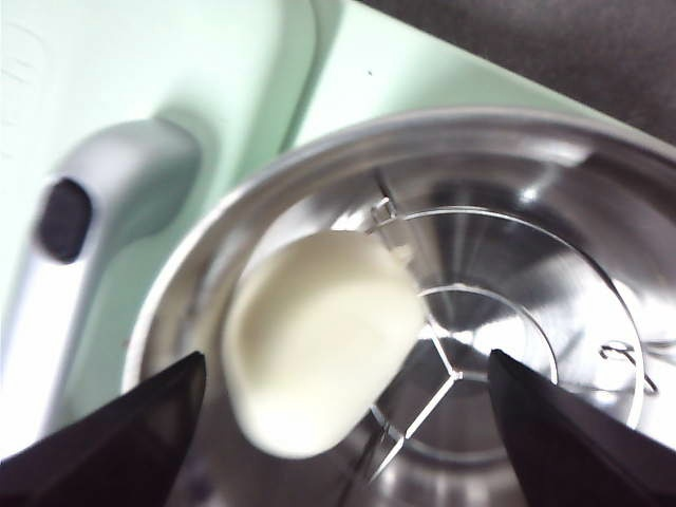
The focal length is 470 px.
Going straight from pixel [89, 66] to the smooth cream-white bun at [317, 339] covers 11 centimetres.
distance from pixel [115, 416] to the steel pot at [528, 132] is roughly 11 centimetres
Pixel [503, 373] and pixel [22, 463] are 9 centimetres apart.
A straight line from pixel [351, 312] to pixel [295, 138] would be 7 centimetres long.
